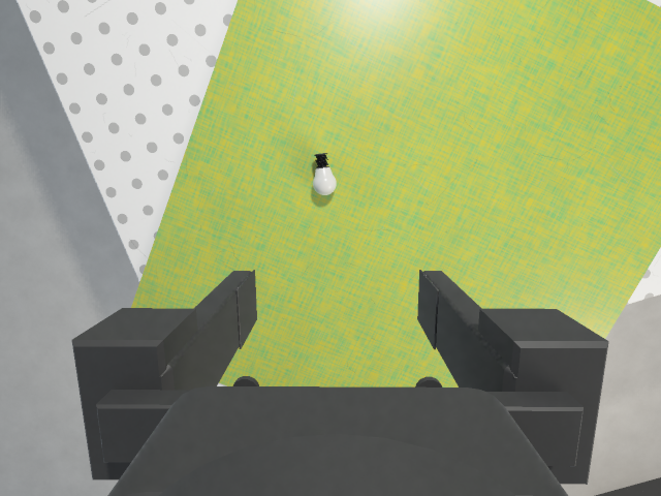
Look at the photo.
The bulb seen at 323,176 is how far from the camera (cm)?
31.3
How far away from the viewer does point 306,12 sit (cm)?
30.5
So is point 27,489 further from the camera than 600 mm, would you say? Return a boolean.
True
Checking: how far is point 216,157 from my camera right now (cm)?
32.6
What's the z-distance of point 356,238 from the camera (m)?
0.341
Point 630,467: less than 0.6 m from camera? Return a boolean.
False
